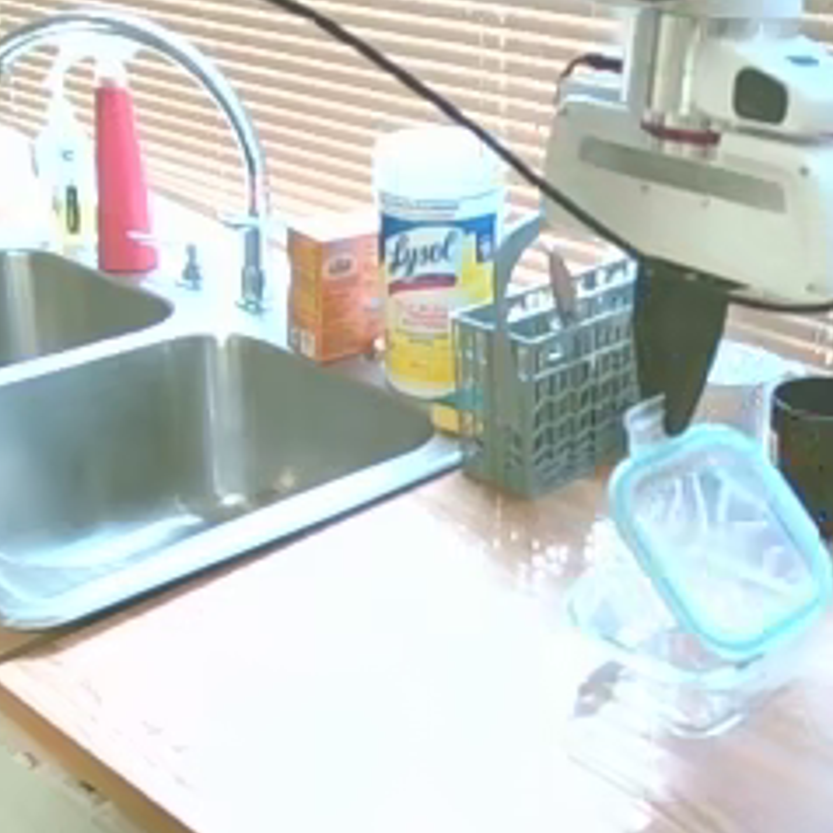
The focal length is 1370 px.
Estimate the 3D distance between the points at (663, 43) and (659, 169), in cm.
7.3
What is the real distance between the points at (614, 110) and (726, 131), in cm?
8.4
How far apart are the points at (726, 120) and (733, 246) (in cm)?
6.0
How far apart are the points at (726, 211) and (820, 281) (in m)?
0.065
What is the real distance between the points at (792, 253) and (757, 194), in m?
0.036
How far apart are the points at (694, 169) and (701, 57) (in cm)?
6.4
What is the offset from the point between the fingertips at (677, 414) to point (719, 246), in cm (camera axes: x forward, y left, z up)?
-7.9, -1.3, 7.6
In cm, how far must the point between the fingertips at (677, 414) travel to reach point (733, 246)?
11.5
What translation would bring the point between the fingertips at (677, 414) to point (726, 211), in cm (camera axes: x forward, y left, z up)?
-8.8, -1.6, 9.1
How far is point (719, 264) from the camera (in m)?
0.699
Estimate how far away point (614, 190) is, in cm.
73.4
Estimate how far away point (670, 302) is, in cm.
73.6
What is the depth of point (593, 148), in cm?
74.1
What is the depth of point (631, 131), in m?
0.714
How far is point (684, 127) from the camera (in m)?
0.674
